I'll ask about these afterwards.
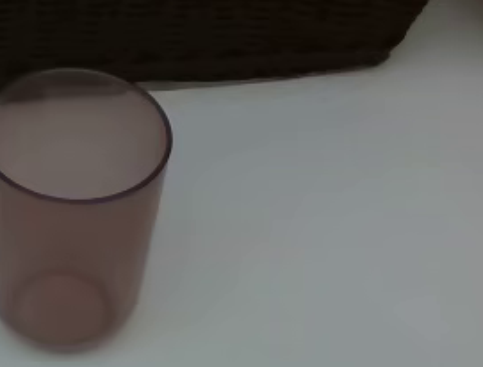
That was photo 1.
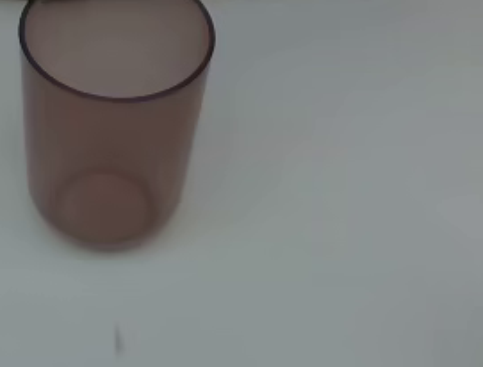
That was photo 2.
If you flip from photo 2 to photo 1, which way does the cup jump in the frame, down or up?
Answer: Down.
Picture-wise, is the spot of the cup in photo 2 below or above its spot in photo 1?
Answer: Above.
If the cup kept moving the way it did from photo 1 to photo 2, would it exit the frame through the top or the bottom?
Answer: The top.
